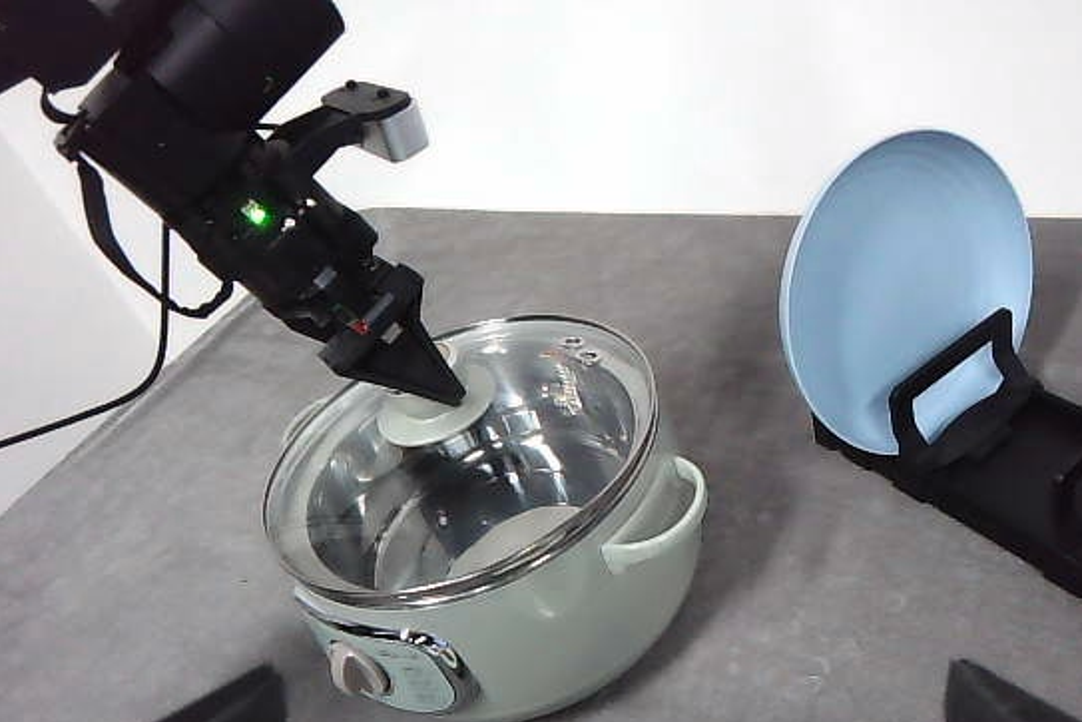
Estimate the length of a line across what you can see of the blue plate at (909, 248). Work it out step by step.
Physical size ≈ 19.4 cm
Opposite edges: (793, 376), (1011, 186)
Size in pixels = √((1011 - 793)² + (376 - 186)²) = 289 px
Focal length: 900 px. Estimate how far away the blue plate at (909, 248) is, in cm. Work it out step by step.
Distance from the camera = focal length × physical size / size in pixels = 900 × 19.4 / 289 = 60.4 cm
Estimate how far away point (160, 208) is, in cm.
37.6
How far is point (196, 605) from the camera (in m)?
0.688
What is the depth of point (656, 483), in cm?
48.8
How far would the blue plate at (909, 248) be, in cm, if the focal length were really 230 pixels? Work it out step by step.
Distance from the camera = focal length × physical size / size in pixels = 230 × 19.4 / 289 = 15.4 cm
